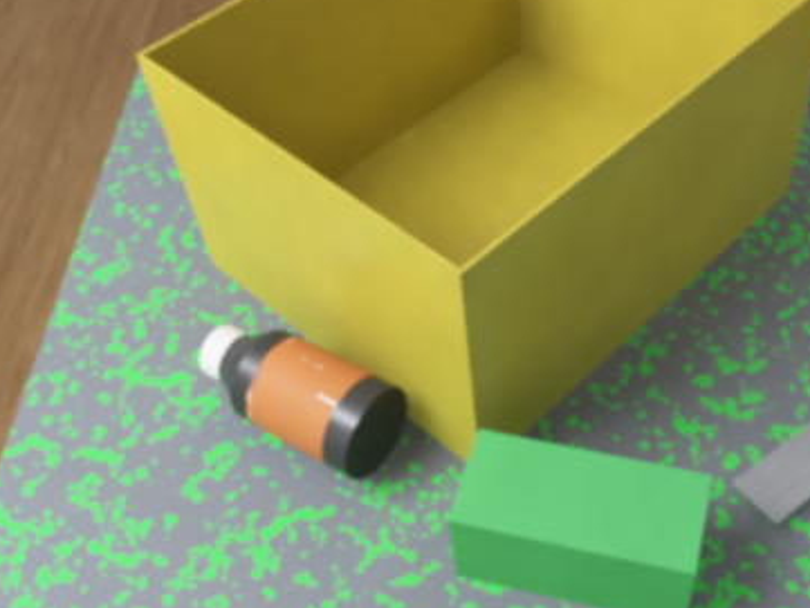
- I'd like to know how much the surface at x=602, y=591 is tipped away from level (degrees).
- 90°
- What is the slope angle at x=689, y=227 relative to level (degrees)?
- 90°
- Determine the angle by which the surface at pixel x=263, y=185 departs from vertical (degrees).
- 0°
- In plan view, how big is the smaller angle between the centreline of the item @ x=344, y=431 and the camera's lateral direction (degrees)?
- 36°
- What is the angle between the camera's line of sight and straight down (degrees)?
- 42°
